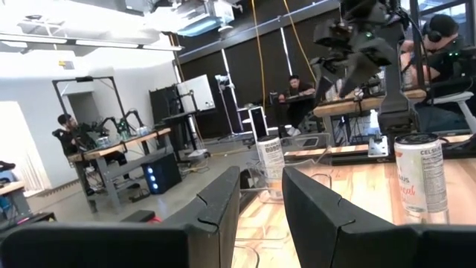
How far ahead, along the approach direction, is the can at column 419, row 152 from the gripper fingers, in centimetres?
~20.9 cm
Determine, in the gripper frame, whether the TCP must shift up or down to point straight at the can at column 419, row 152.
down
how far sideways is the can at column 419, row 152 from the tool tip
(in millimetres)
238 mm to the right
